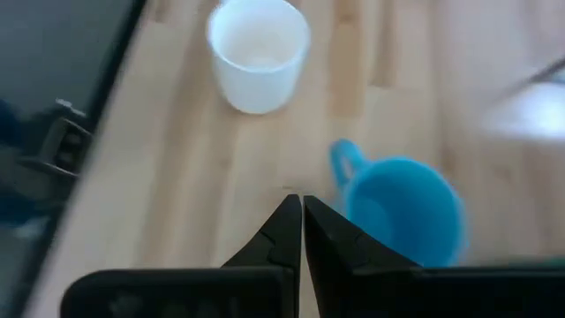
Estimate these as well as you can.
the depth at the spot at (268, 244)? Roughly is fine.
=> Roughly 7 centimetres from the viewpoint.
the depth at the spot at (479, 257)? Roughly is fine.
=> Roughly 29 centimetres from the viewpoint.
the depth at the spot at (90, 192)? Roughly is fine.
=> Roughly 27 centimetres from the viewpoint.
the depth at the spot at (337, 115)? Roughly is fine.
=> Roughly 33 centimetres from the viewpoint.
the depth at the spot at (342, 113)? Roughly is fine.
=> Roughly 33 centimetres from the viewpoint.
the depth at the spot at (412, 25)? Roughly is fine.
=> Roughly 39 centimetres from the viewpoint.
